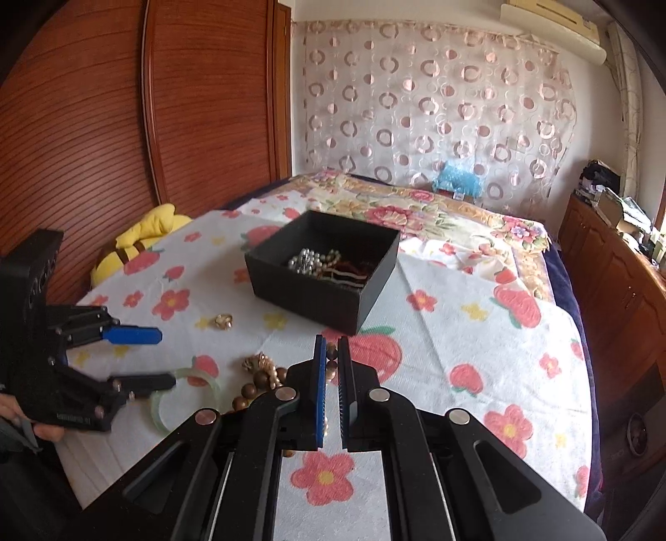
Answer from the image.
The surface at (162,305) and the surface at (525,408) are 41 cm apart.
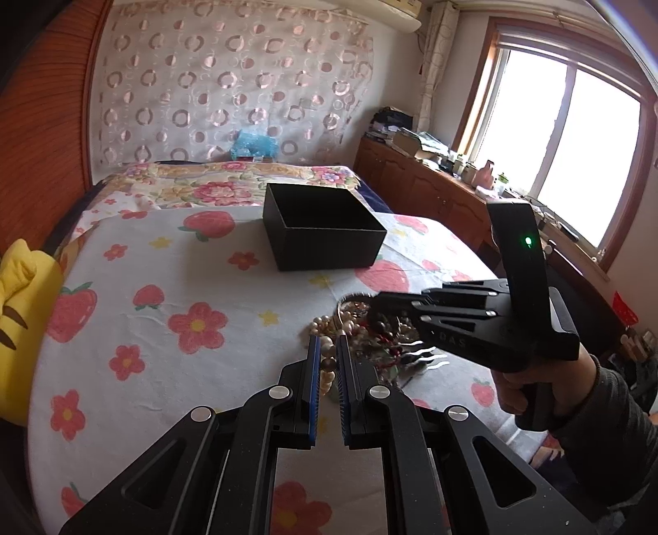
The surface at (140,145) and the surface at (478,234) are 248 cm apart.
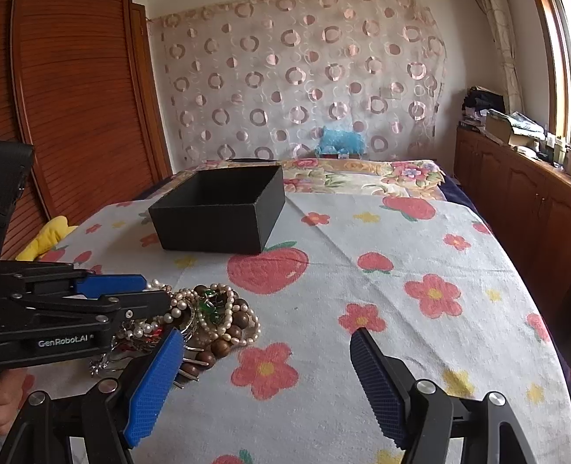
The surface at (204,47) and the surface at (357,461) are 244 cm apart.
